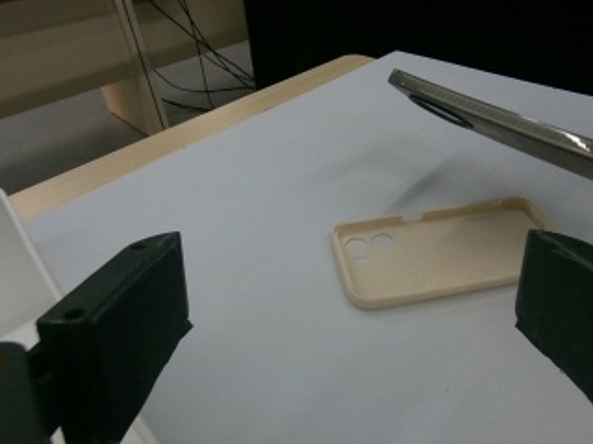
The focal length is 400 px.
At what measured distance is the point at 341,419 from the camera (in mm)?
214

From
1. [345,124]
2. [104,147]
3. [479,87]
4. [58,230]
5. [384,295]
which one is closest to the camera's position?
[384,295]

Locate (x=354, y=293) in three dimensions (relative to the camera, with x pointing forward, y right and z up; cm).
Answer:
(26.7, 3.9, -4.8)

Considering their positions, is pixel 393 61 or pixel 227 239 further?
pixel 393 61

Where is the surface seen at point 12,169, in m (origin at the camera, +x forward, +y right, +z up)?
(1.836, -1.249, 0.233)

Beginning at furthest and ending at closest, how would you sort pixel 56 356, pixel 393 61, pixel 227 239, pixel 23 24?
pixel 23 24, pixel 393 61, pixel 227 239, pixel 56 356

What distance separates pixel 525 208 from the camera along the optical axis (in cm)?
32.3

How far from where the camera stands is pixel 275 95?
598 mm

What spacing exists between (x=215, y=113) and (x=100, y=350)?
0.54 metres

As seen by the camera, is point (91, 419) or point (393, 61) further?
point (393, 61)

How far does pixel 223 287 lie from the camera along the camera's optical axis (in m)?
0.29

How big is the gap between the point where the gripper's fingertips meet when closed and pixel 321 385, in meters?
0.14

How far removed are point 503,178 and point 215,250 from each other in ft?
0.88

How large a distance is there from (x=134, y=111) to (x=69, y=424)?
204.5 centimetres

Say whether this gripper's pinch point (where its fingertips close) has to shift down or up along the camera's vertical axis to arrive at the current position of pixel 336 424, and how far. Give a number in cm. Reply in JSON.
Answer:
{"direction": "down", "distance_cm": 10.0}

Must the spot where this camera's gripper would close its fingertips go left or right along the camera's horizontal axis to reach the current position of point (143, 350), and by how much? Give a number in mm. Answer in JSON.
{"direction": "left", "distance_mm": 45}

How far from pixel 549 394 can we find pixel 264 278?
19.2 cm

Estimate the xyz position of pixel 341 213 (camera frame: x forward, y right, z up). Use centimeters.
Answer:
(34.7, 4.0, 0.7)

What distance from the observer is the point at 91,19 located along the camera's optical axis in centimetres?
144.4

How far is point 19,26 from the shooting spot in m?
1.33

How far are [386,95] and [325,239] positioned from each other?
0.933ft

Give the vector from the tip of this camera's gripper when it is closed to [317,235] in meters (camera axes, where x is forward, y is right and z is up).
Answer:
(0.215, 0.001, -0.004)

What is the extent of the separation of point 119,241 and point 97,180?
152mm

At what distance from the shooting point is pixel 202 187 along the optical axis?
1.290 ft

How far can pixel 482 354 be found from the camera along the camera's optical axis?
0.23 m

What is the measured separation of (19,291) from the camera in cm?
27.5

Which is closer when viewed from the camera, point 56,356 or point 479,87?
point 56,356
